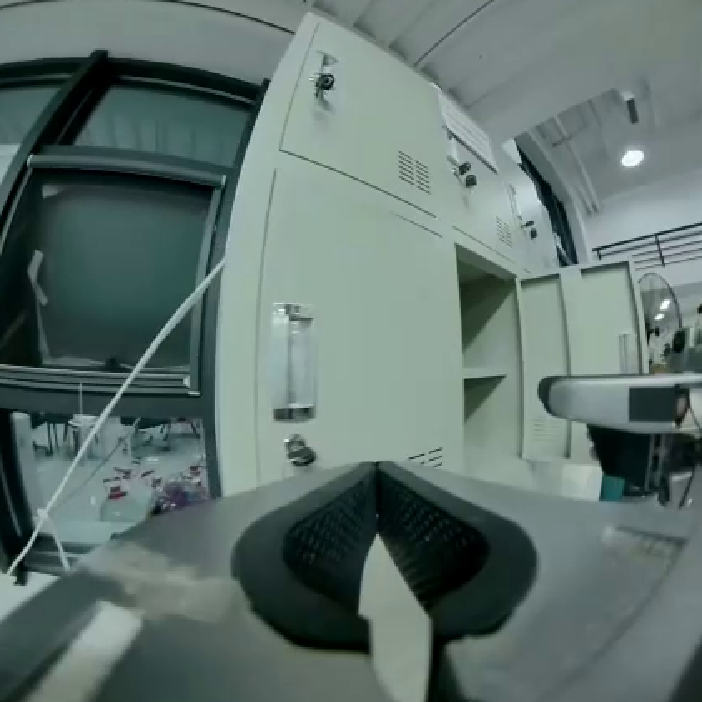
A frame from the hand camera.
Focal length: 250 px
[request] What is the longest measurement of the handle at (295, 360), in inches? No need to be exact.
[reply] 4 inches
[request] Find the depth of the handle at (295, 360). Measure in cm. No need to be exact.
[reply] 23 centimeters
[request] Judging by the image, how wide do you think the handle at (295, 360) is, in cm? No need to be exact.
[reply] 4 centimeters
